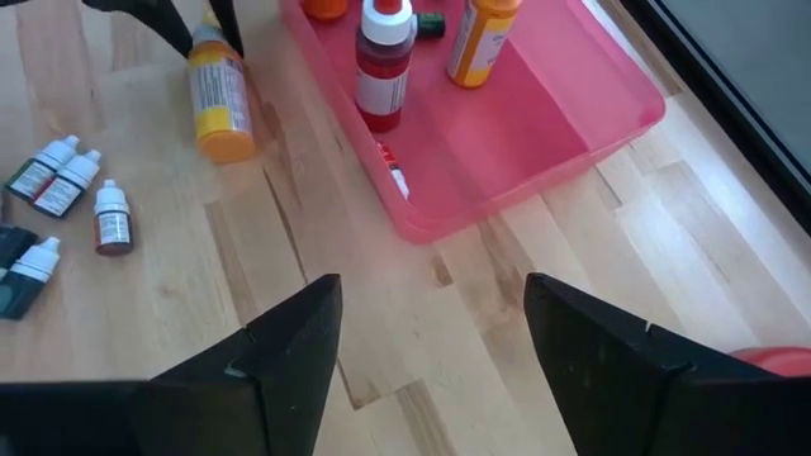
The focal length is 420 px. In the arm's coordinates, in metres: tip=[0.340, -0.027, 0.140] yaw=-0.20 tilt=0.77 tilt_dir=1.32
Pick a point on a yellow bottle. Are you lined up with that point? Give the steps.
Yellow bottle: at (488, 18)
Where the gripper would land, going straight down: (408, 358)
Gap right in the picture ≈ 0.047 m
Gap up in the picture ≈ 0.201 m
Picture right, in the arm's axes = (cos(yaw), sin(yaw)) = (cos(-0.20), sin(-0.20)) = (0.980, -0.199)
Picture up, in the arm's axes = (-sin(yaw), cos(yaw)) = (0.199, 0.980)
Move = gap right · picture right + gap up · picture up = 0.047 · (0.980, -0.199) + 0.201 · (0.199, 0.980) = (0.086, 0.188) m
Goal = tip + move = (0.340, -0.027) + (0.086, 0.188) = (0.426, 0.161) m
Distance to move = √(0.086² + 0.188²) = 0.207 m
Lined up (within 0.02 m)? 0.207 ≥ 0.02, so no
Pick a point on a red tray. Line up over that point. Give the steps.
Red tray: at (488, 143)
Where the gripper would land, going straight down: (408, 358)
Gap right in the picture ≈ 0.059 m
Gap up in the picture ≈ 0.155 m
Picture right, in the arm's axes = (cos(yaw), sin(yaw)) = (cos(-0.20), sin(-0.20)) = (0.980, -0.199)
Picture up, in the arm's axes = (-sin(yaw), cos(yaw)) = (0.199, 0.980)
Move = gap right · picture right + gap up · picture up = 0.059 · (0.980, -0.199) + 0.155 · (0.199, 0.980) = (0.089, 0.140) m
Goal = tip + move = (0.340, -0.027) + (0.089, 0.140) = (0.429, 0.113) m
Distance to move = √(0.089² + 0.140²) = 0.166 m
Lined up to begin with (within 0.02 m)? 0.166 ≥ 0.02, so no
